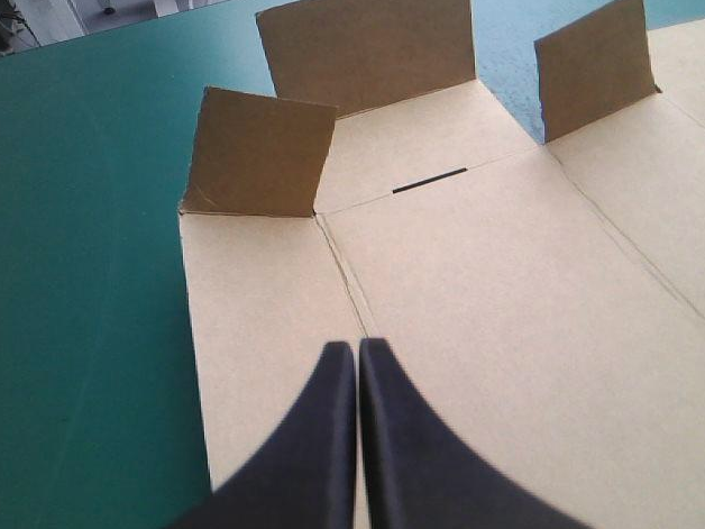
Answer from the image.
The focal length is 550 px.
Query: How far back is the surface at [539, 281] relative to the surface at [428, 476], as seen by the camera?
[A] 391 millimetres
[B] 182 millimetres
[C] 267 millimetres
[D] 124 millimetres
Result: C
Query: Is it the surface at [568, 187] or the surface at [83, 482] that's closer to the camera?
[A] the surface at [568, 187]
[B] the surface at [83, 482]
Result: B
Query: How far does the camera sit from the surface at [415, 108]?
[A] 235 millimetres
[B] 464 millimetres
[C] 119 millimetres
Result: B
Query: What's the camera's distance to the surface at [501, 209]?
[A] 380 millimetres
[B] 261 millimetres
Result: A
